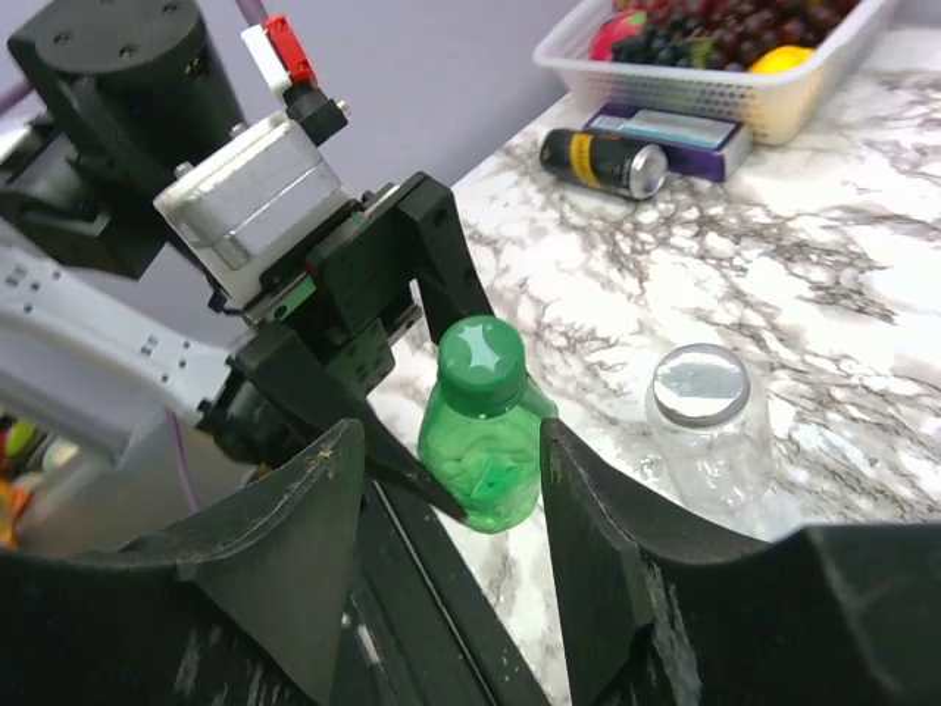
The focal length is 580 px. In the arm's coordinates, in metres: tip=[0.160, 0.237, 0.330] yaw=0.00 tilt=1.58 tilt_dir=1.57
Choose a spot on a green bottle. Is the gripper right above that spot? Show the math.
Green bottle: at (478, 437)
Going straight down, the gripper lands at: (661, 676)
Error right in the picture ~ -0.015 m
Error up in the picture ~ 0.034 m
Picture right, in the arm's axes = (cos(yaw), sin(yaw)) = (cos(0.00), sin(0.00)) = (1.000, 0.000)
Picture up, in the arm's axes = (-sin(yaw), cos(yaw)) = (0.000, 1.000)
Move = error right * picture right + error up * picture up = -0.015 * (1.000, 0.000) + 0.034 * (0.000, 1.000) = (-0.015, 0.034) m
Target = tip + move = (0.160, 0.237) + (-0.015, 0.034) = (0.145, 0.271) m
Length of the move = sqrt((-0.015)**2 + 0.034**2) = 0.037 m
Lined up (within 0.02 m)? 0.037 >= 0.02, so no
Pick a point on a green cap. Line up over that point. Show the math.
Green cap: at (481, 356)
Going straight down, the gripper lands at: (661, 676)
Error right in the picture ~ 0.001 m
Error up in the picture ~ 0.041 m
Picture right, in the arm's axes = (cos(yaw), sin(yaw)) = (cos(0.00), sin(0.00)) = (1.000, 0.000)
Picture up, in the arm's axes = (-sin(yaw), cos(yaw)) = (0.000, 1.000)
Move = error right * picture right + error up * picture up = 0.001 * (1.000, 0.000) + 0.041 * (0.000, 1.000) = (0.001, 0.041) m
Target = tip + move = (0.160, 0.237) + (0.001, 0.041) = (0.161, 0.278) m
Length of the move = sqrt(0.001**2 + 0.041**2) = 0.041 m
Lined up to begin with (within 0.02 m)? 0.041 >= 0.02, so no
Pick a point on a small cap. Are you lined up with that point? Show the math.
Small cap: at (700, 381)
Going straight down, the gripper lands at: (661, 676)
Error right in the picture ~ 0.072 m
Error up in the picture ~ 0.124 m
Picture right, in the arm's axes = (cos(yaw), sin(yaw)) = (cos(0.00), sin(0.00)) = (1.000, 0.000)
Picture up, in the arm's axes = (-sin(yaw), cos(yaw)) = (0.000, 1.000)
Move = error right * picture right + error up * picture up = 0.072 * (1.000, 0.000) + 0.124 * (0.000, 1.000) = (0.072, 0.124) m
Target = tip + move = (0.160, 0.237) + (0.072, 0.124) = (0.232, 0.361) m
Length of the move = sqrt(0.072**2 + 0.124**2) = 0.143 m
Lined up (within 0.02 m)? 0.143 >= 0.02, so no
